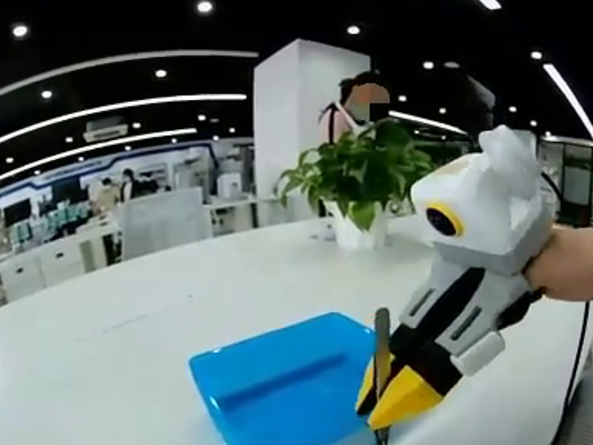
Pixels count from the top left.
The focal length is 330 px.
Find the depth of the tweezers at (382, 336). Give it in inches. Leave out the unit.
7.2
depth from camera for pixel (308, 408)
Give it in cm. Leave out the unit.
25.6
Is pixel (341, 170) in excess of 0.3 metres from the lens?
yep
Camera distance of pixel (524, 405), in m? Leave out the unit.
0.211
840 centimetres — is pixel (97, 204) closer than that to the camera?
yep
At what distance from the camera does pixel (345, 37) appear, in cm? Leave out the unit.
325.8
